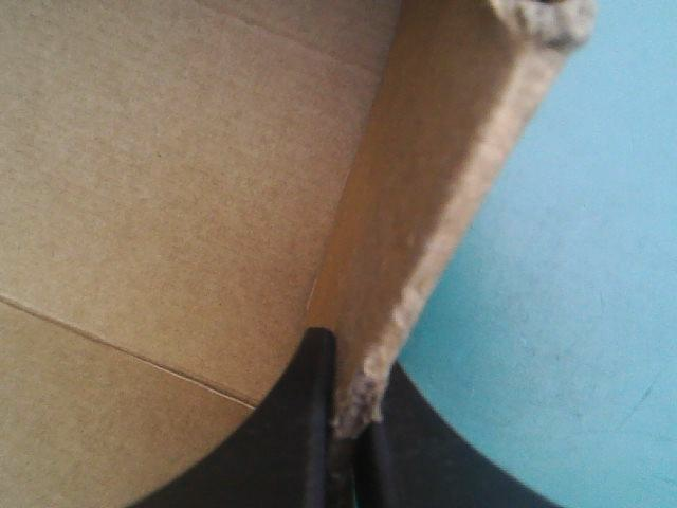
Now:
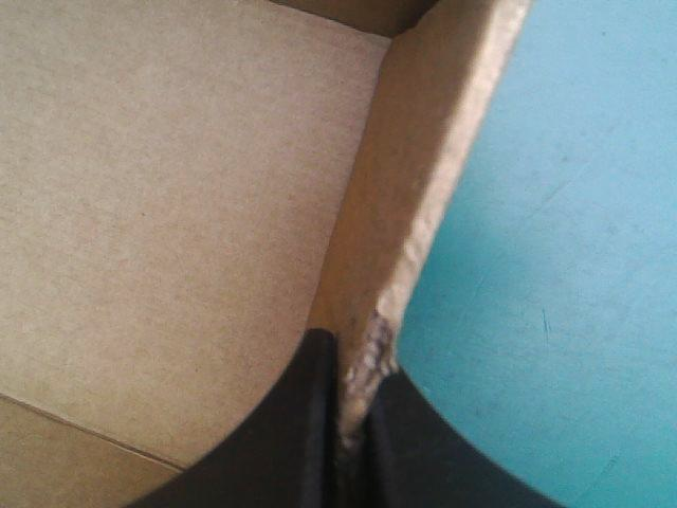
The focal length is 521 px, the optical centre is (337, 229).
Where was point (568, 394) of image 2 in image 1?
[627, 361]
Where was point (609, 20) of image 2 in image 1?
[648, 148]
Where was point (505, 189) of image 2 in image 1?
[589, 233]
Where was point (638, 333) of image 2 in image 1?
[669, 324]
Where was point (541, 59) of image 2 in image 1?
[610, 164]
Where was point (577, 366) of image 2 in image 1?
[632, 343]
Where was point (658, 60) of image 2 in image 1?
[675, 170]
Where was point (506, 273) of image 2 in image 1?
[589, 282]
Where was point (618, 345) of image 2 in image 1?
[657, 331]
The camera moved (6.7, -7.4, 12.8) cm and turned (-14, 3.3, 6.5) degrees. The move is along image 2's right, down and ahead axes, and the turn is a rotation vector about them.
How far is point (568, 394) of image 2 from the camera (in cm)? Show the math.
In image 1: (627, 361)
Lens distortion: small
With the camera's turn undone = (627, 361) rotated by (14, -3.3, -6.5) degrees = (588, 199)
Disparity in y = 199 − 394 = -195 px
Pixels from centre = 199 − 229 = -30 px
Depth = (focal length × move down − pixels from centre × move ahead) / disparity = (521 × (-7.4) − (-30) × 12.8) / (-195) = (-3855.4 − (-384)) / (-195) = -3471.4 / (-195) = 17.8 cm
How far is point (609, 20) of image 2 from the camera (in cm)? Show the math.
In image 1: (648, 148)
Lens distortion: small
With the camera's turn undone = (648, 148) rotated by (14, -3.3, -6.5) degrees = (612, -21)
Disparity in y = -21 − 20 = -41 px
Pixels from centre = -21 − 229 = -250 px
Depth = (focal length × move down − pixels from centre × move ahead) / disparity = (521 × (-7.4) − (-250) × 12.8) / (-41) = (-3855.4 − (-3200)) / (-41) = -655.4 / (-41) = 16.0 cm
